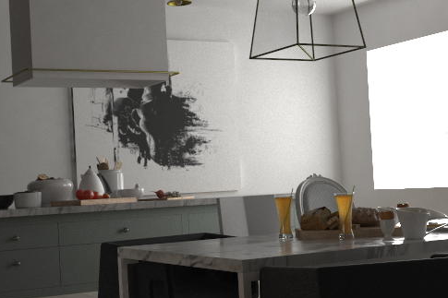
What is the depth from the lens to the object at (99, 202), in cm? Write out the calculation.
Edges: (50, 204), (137, 199)
Physical size across the line of sight ~ 50.6 cm
Apparent size = sqrt((137 - 50)**2 + (204 - 199)**2) = 87 px
Focal length ~ 820 px
Distance = focal length * physical size / apparent size = 820 * 50.6 / 87 = 476.9 cm
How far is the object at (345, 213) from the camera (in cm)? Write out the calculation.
Edges: (343, 193), (347, 239)
Physical size across the line of sight ~ 16.1 cm
Apparent size = sqrt((347 - 343)**2 + (239 - 193)**2) = 46 px
Distance = focal length * physical size / apparent size = 820 * 16.1 / 46 = 287.0 cm
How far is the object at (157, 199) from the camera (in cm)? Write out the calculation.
Edges: (137, 199), (194, 197)
Physical size across the line of sight ~ 36.3 cm
Apparent size = sqrt((194 - 137)**2 + (199 - 197)**2) = 57 px
Distance = focal length * physical size / apparent size = 820 * 36.3 / 57 = 522.2 cm
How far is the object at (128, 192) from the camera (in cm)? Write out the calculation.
Edges: (117, 197), (142, 188)
Physical size across the line of sight ~ 17.1 cm
Apparent size = sqrt((142 - 117)**2 + (197 - 188)**2) = 27 px
Distance = focal length * physical size / apparent size = 820 * 17.1 / 27 = 519.3 cm
